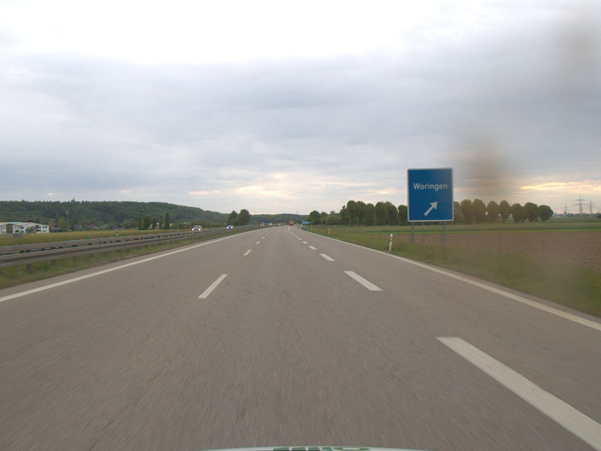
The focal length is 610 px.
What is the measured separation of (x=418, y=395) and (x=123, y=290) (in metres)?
9.99

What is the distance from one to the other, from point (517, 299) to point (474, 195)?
24870 millimetres

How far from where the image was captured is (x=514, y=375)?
634 centimetres

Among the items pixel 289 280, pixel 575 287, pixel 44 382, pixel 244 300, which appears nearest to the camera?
pixel 44 382

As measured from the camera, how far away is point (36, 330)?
8.67 metres

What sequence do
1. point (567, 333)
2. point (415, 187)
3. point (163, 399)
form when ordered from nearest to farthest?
point (163, 399)
point (567, 333)
point (415, 187)

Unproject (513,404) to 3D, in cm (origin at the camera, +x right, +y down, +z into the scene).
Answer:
(185, 148, 531)

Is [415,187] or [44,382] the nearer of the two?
[44,382]

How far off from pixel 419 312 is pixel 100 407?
6.87m

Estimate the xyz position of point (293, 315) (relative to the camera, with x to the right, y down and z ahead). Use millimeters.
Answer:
(-117, 1458, 10370)

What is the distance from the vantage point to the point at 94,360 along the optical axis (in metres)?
6.78

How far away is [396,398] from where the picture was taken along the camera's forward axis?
5.46 meters

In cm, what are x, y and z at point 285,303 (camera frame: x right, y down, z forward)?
(-31, 146, 1199)

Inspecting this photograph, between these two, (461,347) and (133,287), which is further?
(133,287)

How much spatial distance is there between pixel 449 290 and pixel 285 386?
9468 mm

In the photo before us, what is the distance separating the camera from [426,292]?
14.0 m

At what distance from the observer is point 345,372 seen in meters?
6.39

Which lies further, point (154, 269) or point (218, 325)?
point (154, 269)

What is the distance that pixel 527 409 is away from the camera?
514cm

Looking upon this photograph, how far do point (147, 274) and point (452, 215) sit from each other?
76.7ft

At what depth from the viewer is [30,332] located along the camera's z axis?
8640mm

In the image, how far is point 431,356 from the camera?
23.7 feet

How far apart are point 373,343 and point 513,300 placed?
5919mm
